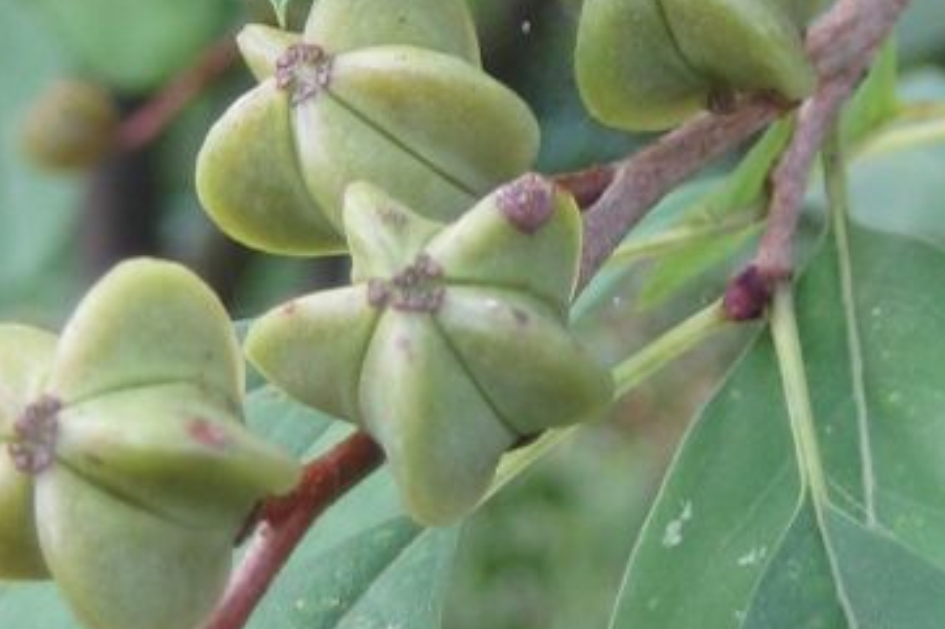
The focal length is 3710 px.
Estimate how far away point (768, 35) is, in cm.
15.8
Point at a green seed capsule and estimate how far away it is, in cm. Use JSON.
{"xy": [445, 340], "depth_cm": 14.5}
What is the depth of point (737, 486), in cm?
17.2
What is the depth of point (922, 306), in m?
0.172
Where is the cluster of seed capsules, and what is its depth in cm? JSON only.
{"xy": [139, 559], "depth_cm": 14.2}
